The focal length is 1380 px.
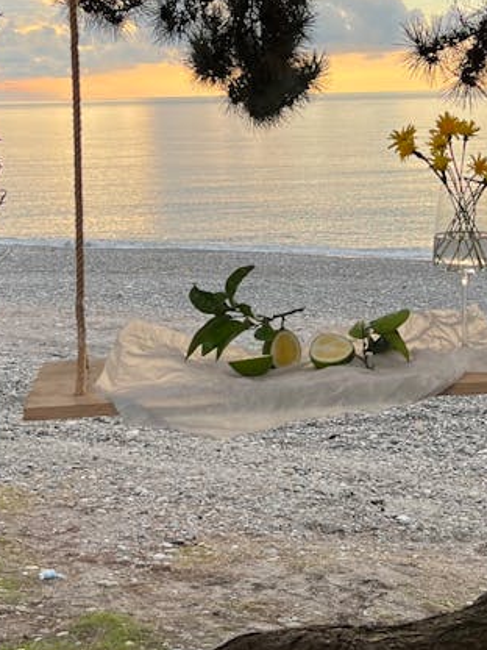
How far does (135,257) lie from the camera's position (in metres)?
10.5

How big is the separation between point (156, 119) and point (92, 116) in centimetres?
586

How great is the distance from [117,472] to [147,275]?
16.2 ft

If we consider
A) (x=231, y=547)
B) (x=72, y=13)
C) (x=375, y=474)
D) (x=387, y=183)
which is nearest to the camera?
(x=72, y=13)

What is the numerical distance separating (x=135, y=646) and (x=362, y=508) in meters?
1.25

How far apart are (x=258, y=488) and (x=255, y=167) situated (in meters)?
16.3

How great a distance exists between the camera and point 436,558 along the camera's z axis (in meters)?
3.54

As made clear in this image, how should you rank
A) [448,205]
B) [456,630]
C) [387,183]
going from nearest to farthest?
[456,630], [448,205], [387,183]

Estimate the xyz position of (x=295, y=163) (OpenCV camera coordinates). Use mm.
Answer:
(792, -2453, 20860)

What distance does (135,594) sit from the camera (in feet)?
10.8

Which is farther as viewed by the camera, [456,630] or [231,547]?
[231,547]

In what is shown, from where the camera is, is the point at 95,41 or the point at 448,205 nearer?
the point at 448,205

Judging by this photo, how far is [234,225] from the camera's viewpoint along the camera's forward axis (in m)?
13.6

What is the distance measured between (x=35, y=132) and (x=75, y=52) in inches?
1297

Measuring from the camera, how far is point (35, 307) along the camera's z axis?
8.02m

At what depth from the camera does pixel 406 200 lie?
15.2m

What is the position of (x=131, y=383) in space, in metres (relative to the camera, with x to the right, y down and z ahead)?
(-0.16, 0.08, 2.08)

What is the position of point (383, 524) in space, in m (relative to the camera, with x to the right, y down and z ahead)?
(0.38, 0.54, 3.86)

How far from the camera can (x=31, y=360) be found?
20.2 ft

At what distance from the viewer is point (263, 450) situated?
4966 mm

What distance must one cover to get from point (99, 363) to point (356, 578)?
4.61ft

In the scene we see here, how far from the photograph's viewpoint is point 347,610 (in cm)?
315

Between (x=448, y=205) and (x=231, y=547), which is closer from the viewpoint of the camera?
(x=448, y=205)
